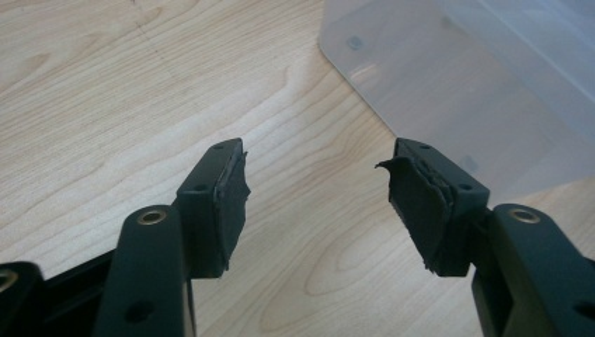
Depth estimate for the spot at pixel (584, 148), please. The camera is 11.3 cm from the spot at pixel (584, 148).
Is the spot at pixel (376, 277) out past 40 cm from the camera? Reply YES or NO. NO
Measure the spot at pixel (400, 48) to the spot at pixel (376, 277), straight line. The distance is about 12.7 cm.
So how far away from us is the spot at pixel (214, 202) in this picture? It's roughly 7.7 cm from the lens.
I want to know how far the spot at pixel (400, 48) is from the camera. That's 16.4 cm.
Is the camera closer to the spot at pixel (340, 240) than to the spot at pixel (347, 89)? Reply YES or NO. YES
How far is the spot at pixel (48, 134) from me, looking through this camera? It's roughly 18.5 cm from the lens.
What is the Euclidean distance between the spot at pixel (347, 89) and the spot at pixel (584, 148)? That's roughly 13.5 cm.
